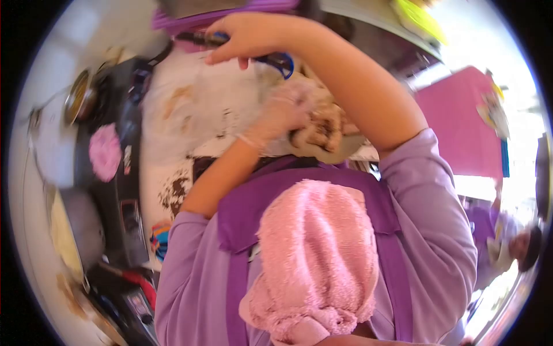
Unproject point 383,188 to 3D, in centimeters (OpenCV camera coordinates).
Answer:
(13.5, 1.4, 20.3)

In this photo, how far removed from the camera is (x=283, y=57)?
19.6 centimetres

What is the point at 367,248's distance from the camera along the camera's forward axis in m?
0.119

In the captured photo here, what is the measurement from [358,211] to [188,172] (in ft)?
1.564

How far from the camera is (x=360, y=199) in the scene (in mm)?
176

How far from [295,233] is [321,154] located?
1.193 feet

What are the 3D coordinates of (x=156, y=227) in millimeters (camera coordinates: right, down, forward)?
(-391, 160, 444)

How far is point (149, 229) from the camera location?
491 mm

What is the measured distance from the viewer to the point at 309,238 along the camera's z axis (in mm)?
134

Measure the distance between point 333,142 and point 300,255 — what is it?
0.393 metres

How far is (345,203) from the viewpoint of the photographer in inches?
5.85

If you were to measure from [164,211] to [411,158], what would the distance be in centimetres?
62.8

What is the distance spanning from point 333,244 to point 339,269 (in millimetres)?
20

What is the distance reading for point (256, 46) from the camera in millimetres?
144

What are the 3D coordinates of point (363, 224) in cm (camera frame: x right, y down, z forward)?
(7.0, 3.9, 13.4)

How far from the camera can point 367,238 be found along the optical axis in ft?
0.418

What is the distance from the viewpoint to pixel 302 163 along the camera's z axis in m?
0.353
